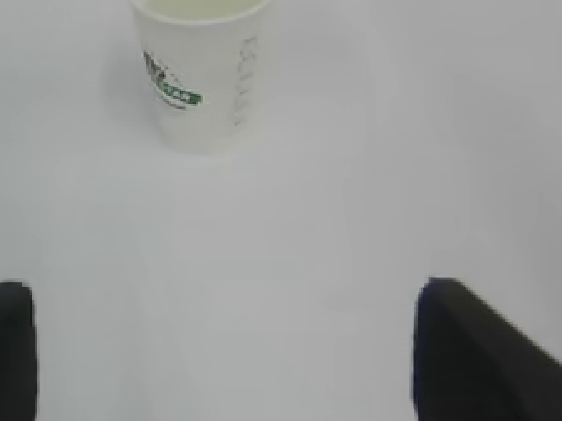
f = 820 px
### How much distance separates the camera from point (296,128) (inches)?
20.6 in from the camera.

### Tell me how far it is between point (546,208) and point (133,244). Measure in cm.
The distance is about 23.5 cm.

